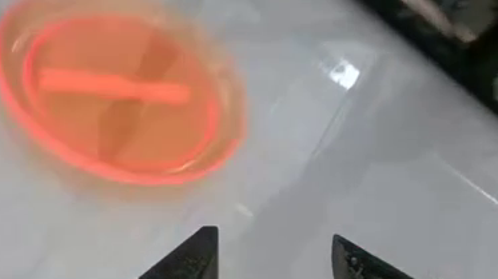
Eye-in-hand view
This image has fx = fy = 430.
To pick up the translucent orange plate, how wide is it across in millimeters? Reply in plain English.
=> For the translucent orange plate, the width is 160 mm.
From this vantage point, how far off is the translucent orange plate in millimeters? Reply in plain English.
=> The translucent orange plate is at a depth of 273 mm.
